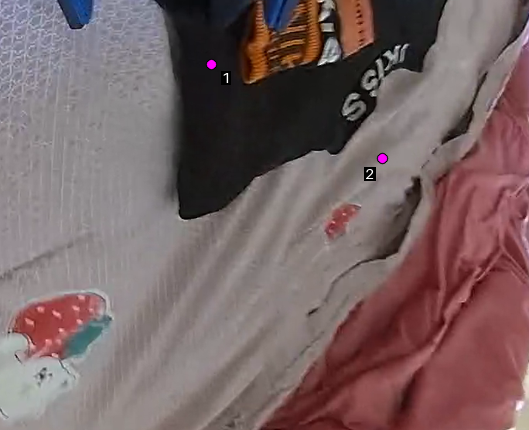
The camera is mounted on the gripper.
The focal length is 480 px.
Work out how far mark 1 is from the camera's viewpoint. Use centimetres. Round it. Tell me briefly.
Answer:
Close to 19 cm.
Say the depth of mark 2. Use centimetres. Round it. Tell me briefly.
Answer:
Around 44 cm.
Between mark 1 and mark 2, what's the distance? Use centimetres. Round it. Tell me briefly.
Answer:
The distance is about 29 cm.
